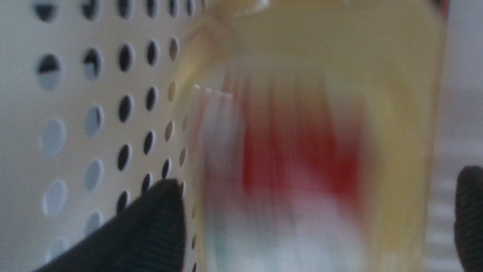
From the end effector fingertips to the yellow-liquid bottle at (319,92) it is ten centimetres.
